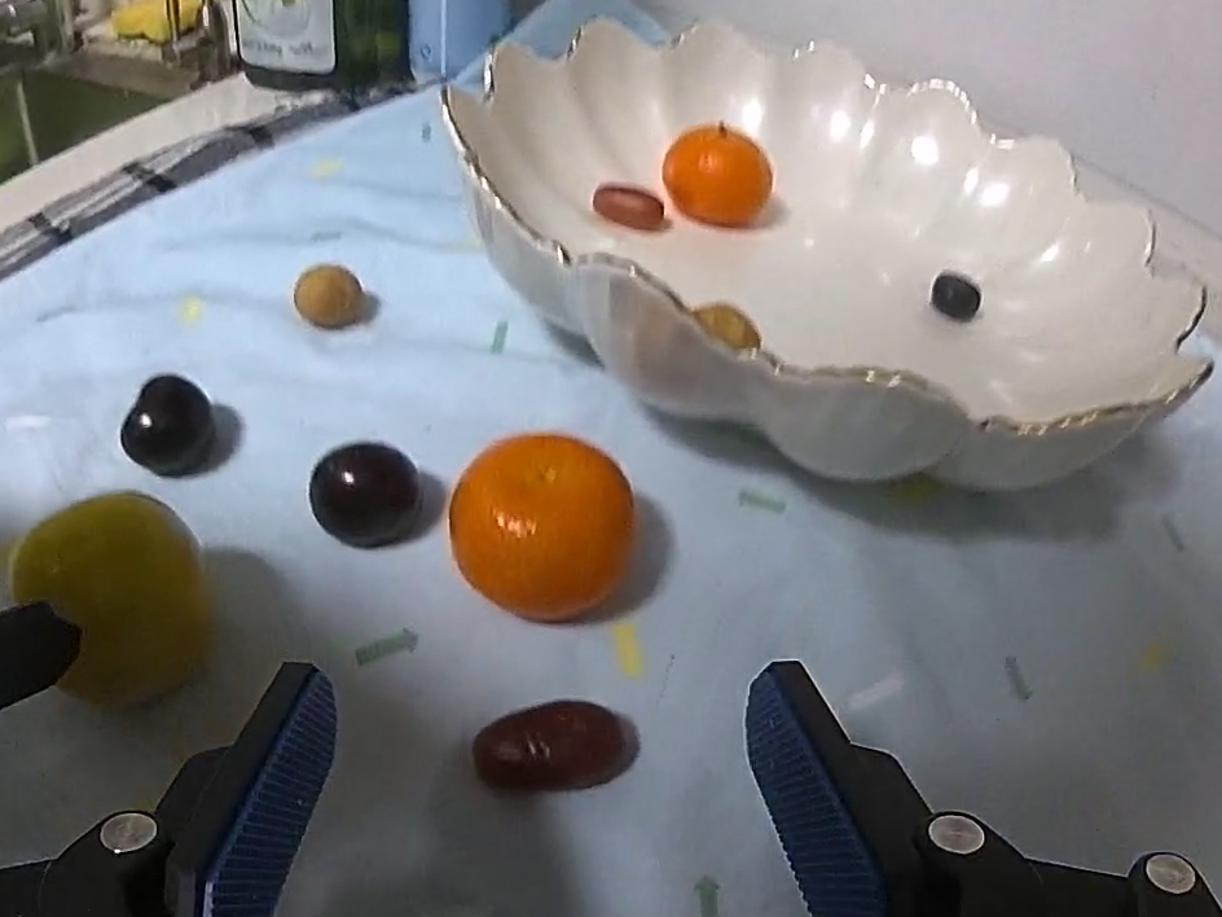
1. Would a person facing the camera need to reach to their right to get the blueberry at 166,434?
yes
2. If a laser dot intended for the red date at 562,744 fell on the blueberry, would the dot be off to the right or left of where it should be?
left
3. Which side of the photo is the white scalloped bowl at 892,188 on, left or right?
right
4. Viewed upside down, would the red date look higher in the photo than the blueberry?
yes
